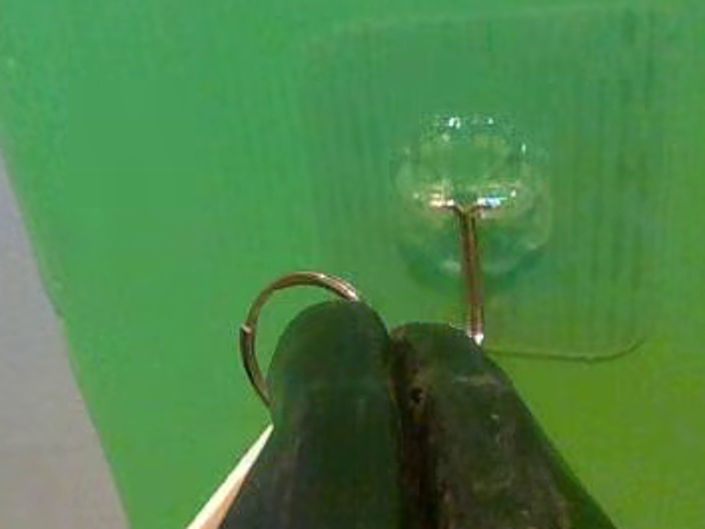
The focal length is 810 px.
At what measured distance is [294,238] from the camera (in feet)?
0.51

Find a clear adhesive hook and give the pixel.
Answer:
(468, 224)

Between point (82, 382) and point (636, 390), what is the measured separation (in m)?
0.14

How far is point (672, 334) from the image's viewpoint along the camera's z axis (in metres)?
0.13

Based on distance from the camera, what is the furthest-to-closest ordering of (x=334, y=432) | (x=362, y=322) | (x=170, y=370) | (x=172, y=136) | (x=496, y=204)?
(x=170, y=370)
(x=172, y=136)
(x=496, y=204)
(x=362, y=322)
(x=334, y=432)

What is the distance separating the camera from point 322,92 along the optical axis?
0.456 ft

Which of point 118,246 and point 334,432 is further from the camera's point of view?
point 118,246

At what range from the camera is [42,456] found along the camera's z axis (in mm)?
238

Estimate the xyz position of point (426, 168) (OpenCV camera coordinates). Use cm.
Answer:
(1.2, -1.6, 13.6)

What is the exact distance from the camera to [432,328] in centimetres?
10.3

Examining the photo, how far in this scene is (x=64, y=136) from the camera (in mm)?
168

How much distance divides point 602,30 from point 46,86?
10.9 cm

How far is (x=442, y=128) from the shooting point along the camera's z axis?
133 mm

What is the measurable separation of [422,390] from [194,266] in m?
0.10

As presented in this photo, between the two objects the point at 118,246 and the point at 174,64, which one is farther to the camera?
the point at 118,246

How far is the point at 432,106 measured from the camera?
0.433 feet

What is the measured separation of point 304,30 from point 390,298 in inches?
1.97

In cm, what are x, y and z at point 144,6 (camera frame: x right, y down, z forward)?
(-3.8, -4.7, 14.6)
